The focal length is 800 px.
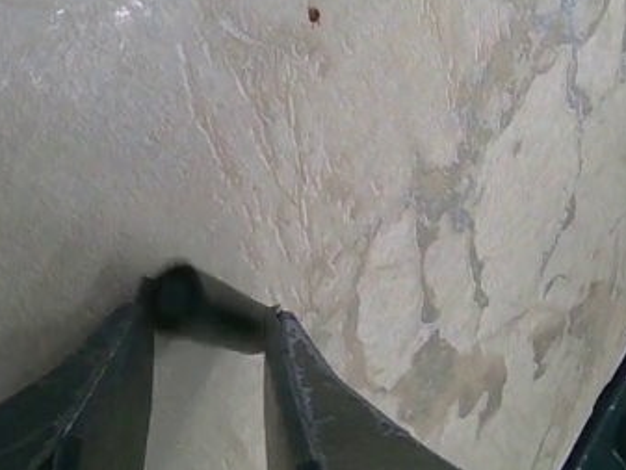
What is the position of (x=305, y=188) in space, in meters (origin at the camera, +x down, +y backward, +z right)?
(-0.010, -0.172, -0.002)

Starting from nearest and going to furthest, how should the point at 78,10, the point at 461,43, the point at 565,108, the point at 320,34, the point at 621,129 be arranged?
the point at 78,10 → the point at 320,34 → the point at 461,43 → the point at 565,108 → the point at 621,129

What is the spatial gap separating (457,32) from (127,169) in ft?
0.303

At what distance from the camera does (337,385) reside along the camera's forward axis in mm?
106

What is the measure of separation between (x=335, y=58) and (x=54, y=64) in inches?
2.49

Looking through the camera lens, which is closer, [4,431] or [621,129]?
[4,431]

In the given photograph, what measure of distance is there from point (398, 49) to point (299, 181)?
39 mm

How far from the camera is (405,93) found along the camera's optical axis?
0.186m

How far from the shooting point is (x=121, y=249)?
0.146 m

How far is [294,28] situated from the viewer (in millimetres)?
160

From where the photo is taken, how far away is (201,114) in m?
0.151

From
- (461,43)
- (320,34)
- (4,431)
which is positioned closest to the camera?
(4,431)

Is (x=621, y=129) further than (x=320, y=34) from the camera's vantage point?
Yes

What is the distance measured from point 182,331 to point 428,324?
3.10 inches

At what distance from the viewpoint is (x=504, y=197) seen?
220mm

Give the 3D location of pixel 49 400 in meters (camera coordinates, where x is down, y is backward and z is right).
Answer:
(0.020, -0.097, -0.033)

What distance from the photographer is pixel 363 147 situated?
181mm

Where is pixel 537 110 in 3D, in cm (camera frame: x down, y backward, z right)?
(-3.4, -22.1, 6.1)

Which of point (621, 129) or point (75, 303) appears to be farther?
point (621, 129)

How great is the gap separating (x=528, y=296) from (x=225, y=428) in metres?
0.108

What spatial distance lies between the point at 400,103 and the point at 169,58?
0.206 feet

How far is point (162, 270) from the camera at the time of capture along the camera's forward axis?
15.3 cm

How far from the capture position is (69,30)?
0.129 m
